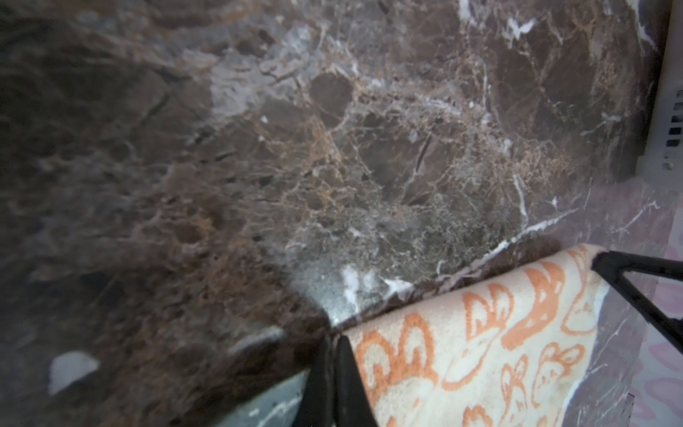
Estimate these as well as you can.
Question: How far apart are the spot at pixel (411,369) and the orange towel @ (480,351) in real space, point to point in centimetres?
Answer: 5.8

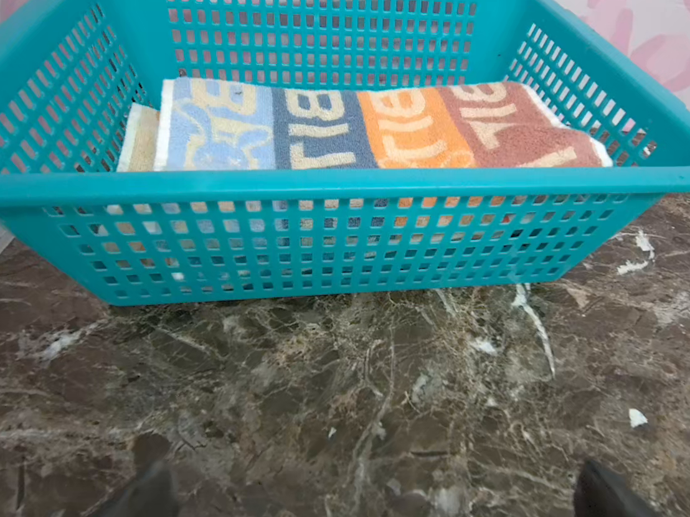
Question: How far apart are the spot at pixel (18,1) and the spot at pixel (135,123) in real space, point to point in centimetres?
Answer: 15.4

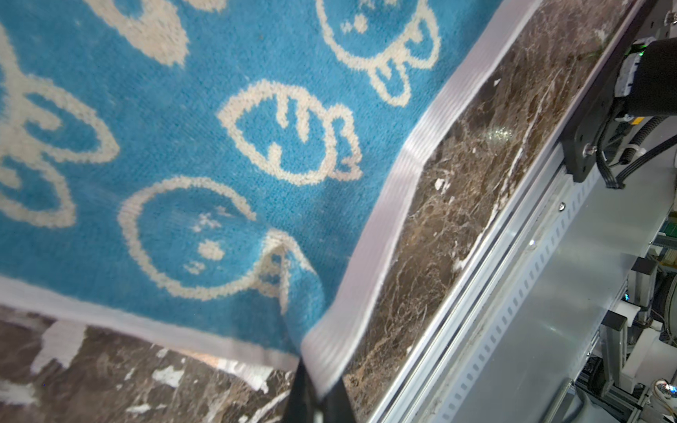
Question: How far apart are the spot at pixel (465,311) and the blue towel @ (193,127) in real space, point to point in centimetres?
Answer: 25.3

